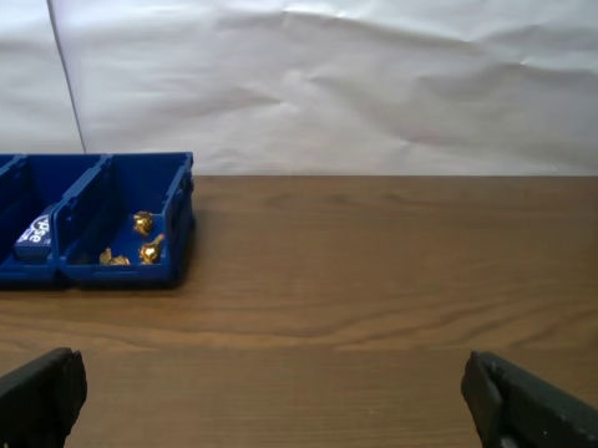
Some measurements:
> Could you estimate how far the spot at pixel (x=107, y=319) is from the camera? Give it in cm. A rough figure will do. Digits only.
34
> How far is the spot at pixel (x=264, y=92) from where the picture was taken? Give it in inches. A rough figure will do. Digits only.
22
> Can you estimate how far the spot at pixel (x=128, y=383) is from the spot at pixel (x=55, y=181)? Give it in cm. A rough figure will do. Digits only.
30
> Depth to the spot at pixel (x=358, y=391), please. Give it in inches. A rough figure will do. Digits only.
11
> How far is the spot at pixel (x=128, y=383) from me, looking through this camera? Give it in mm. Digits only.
285
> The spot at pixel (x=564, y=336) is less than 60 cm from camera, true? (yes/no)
Yes.
